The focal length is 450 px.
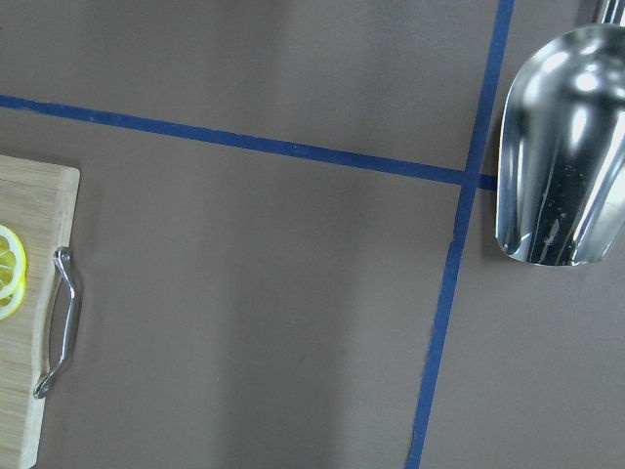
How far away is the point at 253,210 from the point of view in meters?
0.34

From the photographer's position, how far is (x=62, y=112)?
353mm

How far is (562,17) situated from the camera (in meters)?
0.30

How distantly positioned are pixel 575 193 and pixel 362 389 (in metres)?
0.20

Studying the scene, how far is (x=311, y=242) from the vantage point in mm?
330

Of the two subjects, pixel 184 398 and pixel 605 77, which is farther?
pixel 184 398

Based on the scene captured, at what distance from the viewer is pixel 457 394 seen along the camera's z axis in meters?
0.32

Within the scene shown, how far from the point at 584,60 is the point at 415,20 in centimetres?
11.2

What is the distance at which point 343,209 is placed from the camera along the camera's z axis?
0.33m

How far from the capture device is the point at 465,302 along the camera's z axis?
1.039 ft

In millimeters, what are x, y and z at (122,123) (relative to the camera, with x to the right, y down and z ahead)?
(-147, -84, 347)

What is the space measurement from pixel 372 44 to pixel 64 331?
31.9 cm

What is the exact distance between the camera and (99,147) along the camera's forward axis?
1.147ft

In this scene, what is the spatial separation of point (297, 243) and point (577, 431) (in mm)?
233

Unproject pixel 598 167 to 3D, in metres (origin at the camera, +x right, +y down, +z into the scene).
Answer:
(0.177, -0.041, 0.281)

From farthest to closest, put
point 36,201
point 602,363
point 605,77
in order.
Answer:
point 36,201, point 602,363, point 605,77

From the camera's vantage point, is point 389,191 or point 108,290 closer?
point 389,191

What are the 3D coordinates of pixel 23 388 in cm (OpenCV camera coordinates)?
(-22.2, 11.9, 34.5)

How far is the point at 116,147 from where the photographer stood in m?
0.35

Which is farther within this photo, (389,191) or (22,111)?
(22,111)

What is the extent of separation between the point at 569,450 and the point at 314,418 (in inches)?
6.99

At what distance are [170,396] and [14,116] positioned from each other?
0.25 metres

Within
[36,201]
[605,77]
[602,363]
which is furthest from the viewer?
[36,201]
